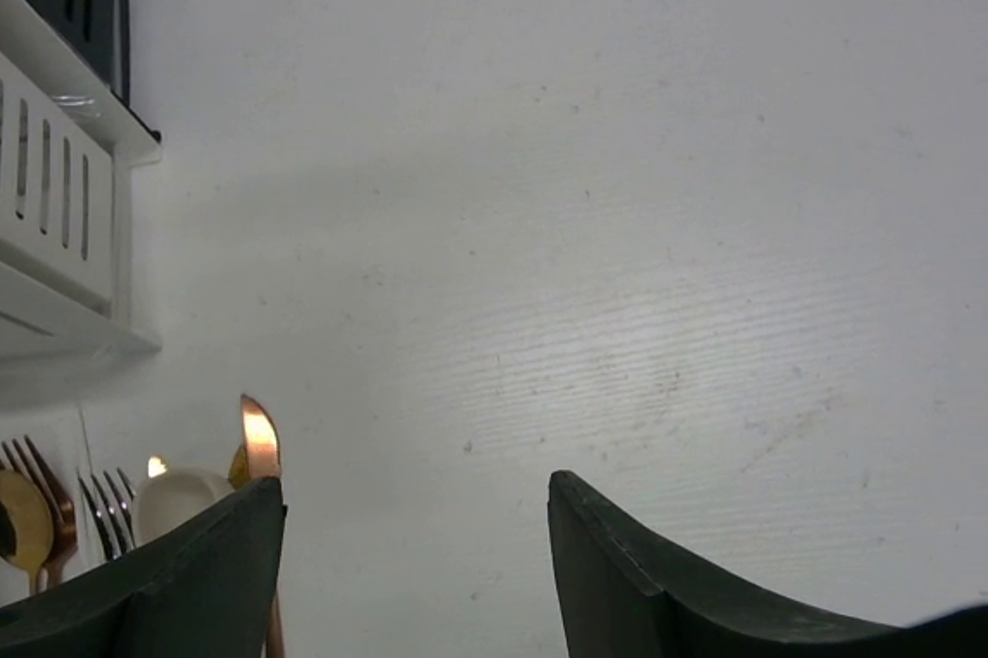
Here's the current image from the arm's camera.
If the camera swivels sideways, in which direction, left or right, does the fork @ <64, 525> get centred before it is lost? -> left
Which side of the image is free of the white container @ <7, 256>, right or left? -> right
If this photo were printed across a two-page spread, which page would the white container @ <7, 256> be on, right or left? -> left
